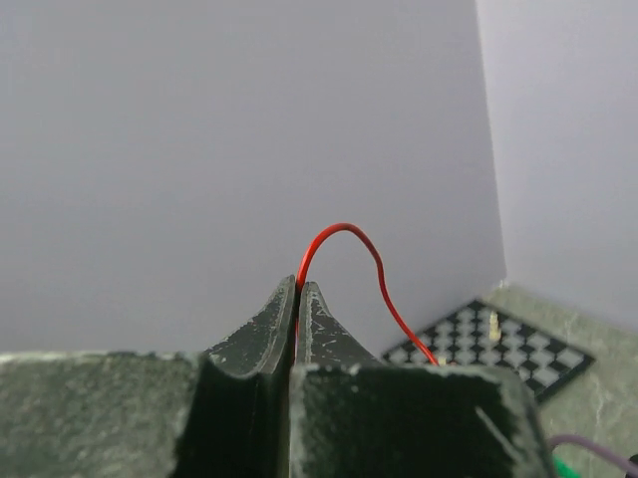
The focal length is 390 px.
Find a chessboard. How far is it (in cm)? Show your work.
Pixel: (479, 334)
Endpoints: (436, 322), (573, 378)
Span in the image = √((573 - 436)² + (378 - 322)²) = 148 px
True span ≈ 31.4 cm
Distance = focal length · true span / span in the image = 390 · 31.4 / 148 = 82.7 cm
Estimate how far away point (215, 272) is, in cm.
70.6
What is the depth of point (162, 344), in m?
0.691
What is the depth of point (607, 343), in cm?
81.6
